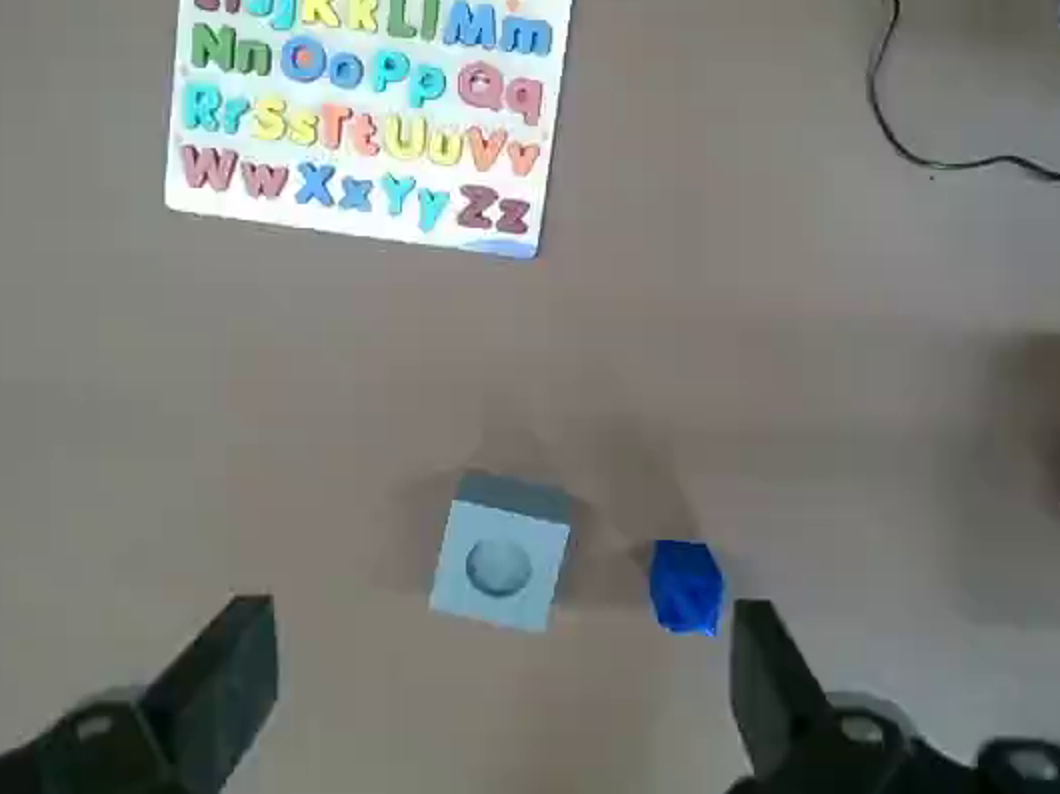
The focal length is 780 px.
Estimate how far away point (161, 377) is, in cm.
64.1
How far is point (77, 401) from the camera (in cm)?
64.5
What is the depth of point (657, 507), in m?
0.655
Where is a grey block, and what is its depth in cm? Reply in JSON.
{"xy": [501, 561], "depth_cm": 59.6}
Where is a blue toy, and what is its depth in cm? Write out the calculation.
Position in the image: (685, 585)
Edge pixels: (651, 588), (725, 588)
Span in the image = 725 - 651 = 74 px
Physical span ≈ 5.7 cm
Distance from the camera = focal length × physical span / span in the image = 780 × 5.7 / 74 = 60.1 cm
